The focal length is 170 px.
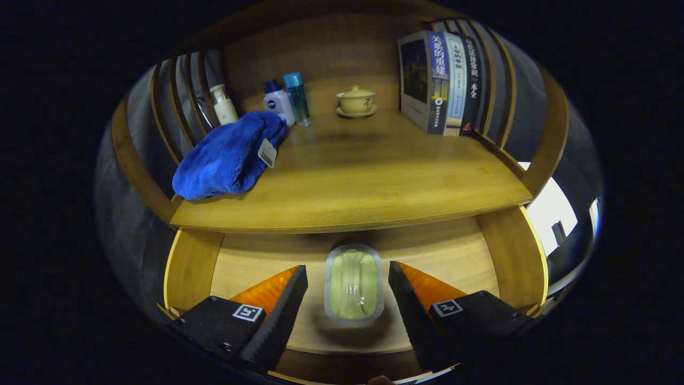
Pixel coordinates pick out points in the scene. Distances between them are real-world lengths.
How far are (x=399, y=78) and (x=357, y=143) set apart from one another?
0.275m

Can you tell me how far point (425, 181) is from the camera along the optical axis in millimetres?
180

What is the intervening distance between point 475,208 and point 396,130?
214 mm

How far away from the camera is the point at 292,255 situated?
0.268 m

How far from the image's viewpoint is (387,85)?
339 millimetres

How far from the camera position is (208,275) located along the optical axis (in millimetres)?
223

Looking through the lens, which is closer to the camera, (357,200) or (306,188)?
(357,200)

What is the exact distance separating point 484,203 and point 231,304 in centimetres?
23.5

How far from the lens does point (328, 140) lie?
27.9 cm

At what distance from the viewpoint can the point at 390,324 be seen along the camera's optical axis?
17.0 centimetres

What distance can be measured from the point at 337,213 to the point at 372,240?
0.135 metres

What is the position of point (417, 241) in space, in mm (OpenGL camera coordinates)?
(115, -78, -260)

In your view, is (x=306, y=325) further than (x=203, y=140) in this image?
No

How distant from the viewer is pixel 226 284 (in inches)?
8.83

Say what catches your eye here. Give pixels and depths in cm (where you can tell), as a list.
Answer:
- crumpled blue towel [227, 158]: 16.9 cm
- clear blue bottle [297, 98]
- wooden countertop [363, 182]: 19.0 cm
- pale green soap bar [353, 284]: 21.0 cm
- lidded cup [356, 100]: 30.1 cm
- pump bottle [224, 105]: 25.9 cm

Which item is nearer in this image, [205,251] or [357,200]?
[357,200]

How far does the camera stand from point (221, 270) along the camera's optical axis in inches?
9.60

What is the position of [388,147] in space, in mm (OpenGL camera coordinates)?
(62, 88, -242)
